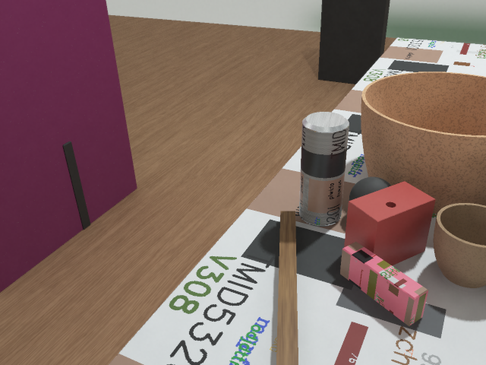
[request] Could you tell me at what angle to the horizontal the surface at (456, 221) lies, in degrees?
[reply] ~85°
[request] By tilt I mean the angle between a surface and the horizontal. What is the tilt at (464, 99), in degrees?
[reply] ~83°
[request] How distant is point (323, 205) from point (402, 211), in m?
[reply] ~0.105 m
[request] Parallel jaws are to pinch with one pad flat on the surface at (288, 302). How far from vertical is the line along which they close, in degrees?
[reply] ~0°
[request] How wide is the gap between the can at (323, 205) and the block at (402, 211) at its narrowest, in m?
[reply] ~0.047 m
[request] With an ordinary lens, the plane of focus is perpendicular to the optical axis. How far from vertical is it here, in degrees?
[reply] ~30°
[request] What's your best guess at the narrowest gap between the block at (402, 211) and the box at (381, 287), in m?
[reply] ~0.005 m
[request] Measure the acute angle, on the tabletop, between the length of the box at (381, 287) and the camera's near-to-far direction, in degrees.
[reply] ~33°
